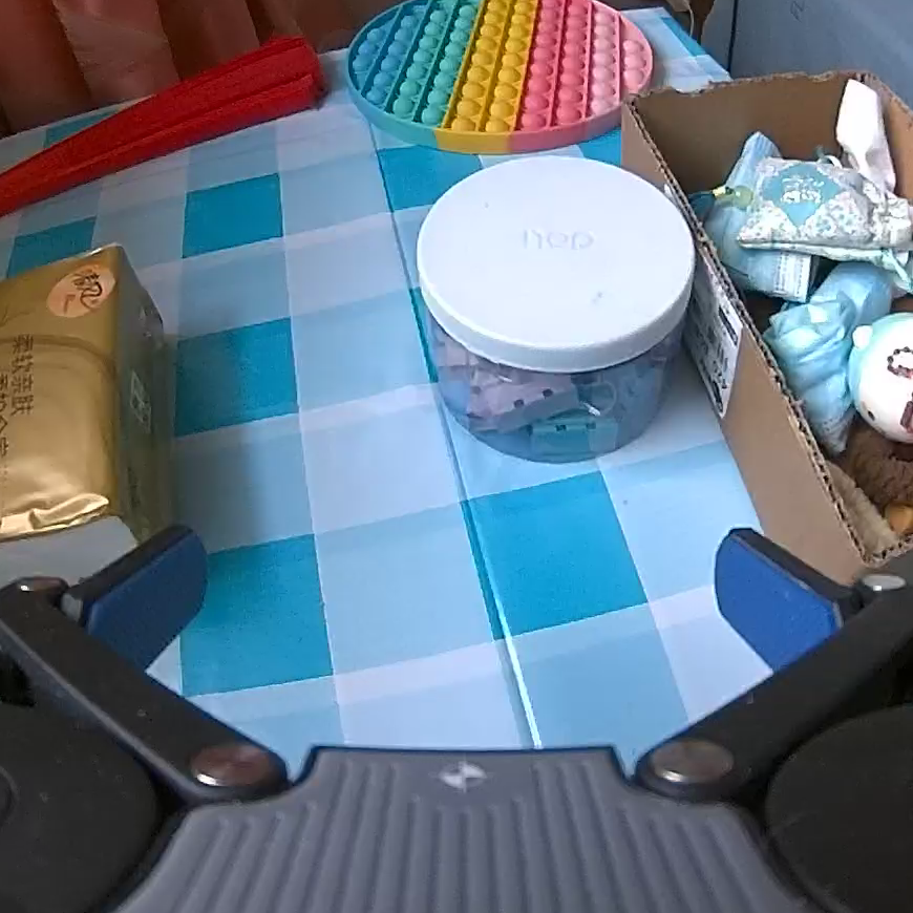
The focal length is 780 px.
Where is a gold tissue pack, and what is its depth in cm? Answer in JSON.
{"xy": [41, 447], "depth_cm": 24.1}
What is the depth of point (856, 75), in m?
0.34
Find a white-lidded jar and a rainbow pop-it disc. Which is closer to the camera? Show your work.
White-lidded jar: pixel (554, 267), depth ~ 26.6 cm
Rainbow pop-it disc: pixel (472, 67), depth ~ 46.6 cm
Comparison: 26.6 < 46.6
Closer to the camera: white-lidded jar
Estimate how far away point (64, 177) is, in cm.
43.3
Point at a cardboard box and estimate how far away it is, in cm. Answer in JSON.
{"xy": [682, 144], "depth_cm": 35.3}
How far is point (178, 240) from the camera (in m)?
0.40
